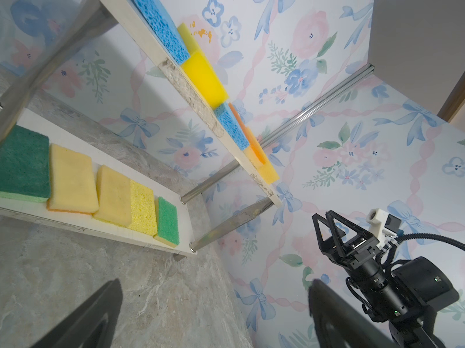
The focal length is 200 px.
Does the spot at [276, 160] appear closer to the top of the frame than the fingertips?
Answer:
yes
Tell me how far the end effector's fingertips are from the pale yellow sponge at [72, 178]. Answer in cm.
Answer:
34.9 centimetres
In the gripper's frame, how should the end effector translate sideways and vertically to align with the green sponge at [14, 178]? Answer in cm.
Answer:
26.9 centimetres to the left and 3.0 centimetres down
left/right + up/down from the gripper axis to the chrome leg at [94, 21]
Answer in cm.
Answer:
9.2 centimetres to the left and 12.3 centimetres up
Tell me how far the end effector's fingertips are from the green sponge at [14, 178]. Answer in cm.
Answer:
32.4 centimetres
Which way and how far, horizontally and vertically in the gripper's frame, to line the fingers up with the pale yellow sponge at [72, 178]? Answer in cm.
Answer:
24.2 centimetres to the left and 6.3 centimetres down
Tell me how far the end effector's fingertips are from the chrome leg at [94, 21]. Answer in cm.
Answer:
20.1 centimetres
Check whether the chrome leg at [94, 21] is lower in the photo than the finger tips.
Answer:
no
